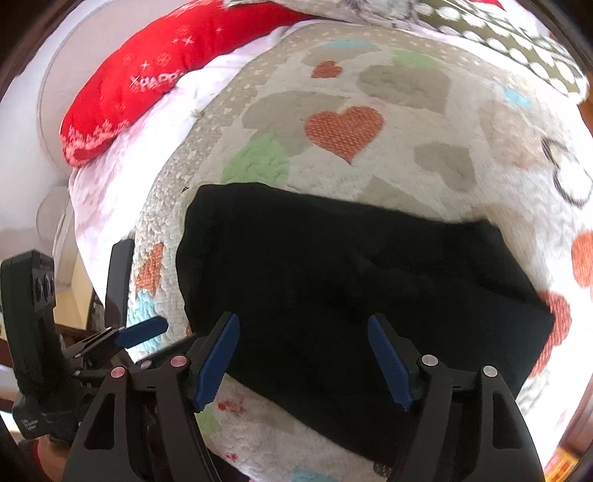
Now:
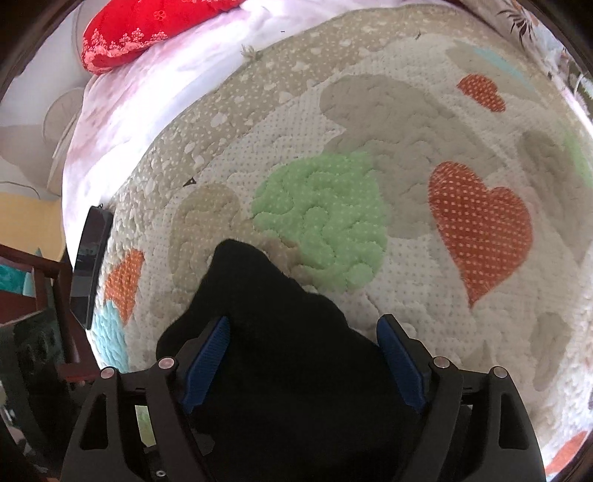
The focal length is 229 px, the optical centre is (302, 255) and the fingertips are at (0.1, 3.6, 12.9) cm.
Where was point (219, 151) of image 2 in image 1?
[197, 168]
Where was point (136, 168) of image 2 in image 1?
[145, 203]
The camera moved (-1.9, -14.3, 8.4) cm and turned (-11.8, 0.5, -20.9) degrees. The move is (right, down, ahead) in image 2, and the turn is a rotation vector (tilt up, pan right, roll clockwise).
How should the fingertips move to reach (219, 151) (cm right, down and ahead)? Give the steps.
Same point in image 1: (197, 168)
Lens distortion: too large to triangulate
Depth by eye ~ 17.0 cm
Right of the camera ~ -7.0 cm
Down from the camera ~ -8.7 cm
From the fingertips = (right, down, depth) - fingertips = (-7.0, -8.7, 17.0) - (0.1, 3.6, 12.9) = (-7.1, -12.3, 4.1) cm
Between the fingers? no
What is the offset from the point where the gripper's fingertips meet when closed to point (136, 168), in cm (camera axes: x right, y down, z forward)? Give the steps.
Same point in image 1: (145, 203)
Lens distortion: too large to triangulate
Depth by eye ~ 20.5 cm
Right of the camera ~ -19.8 cm
Down from the camera ~ -10.4 cm
From the fingertips = (right, down, depth) - fingertips = (-19.8, -10.4, 20.5) - (0.1, 3.6, 12.9) = (-19.9, -14.0, 7.6) cm
Between the fingers? no
